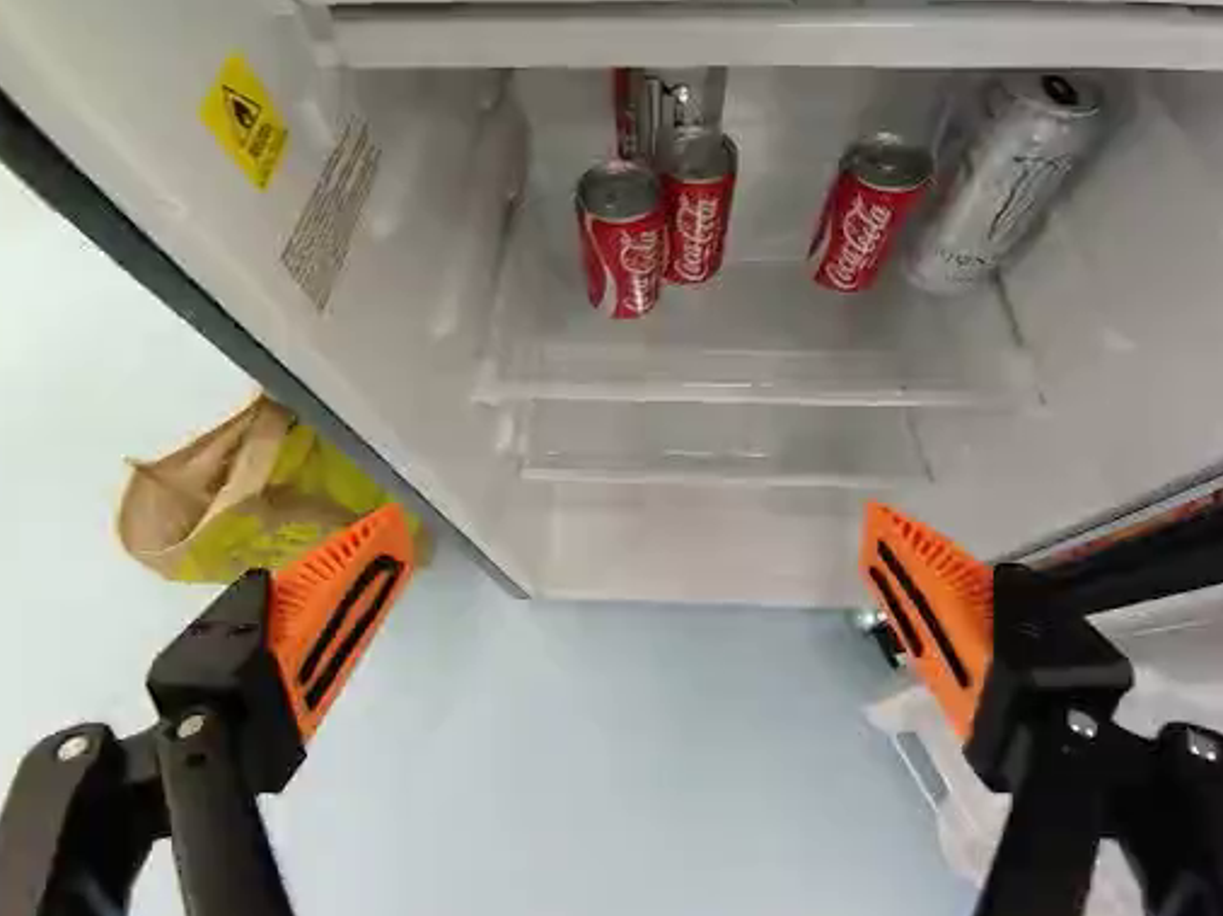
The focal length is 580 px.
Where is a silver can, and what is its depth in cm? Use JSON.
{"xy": [1038, 126], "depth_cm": 31.4}
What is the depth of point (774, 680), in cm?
67.5
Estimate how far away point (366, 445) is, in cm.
29.3
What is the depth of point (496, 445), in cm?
47.1
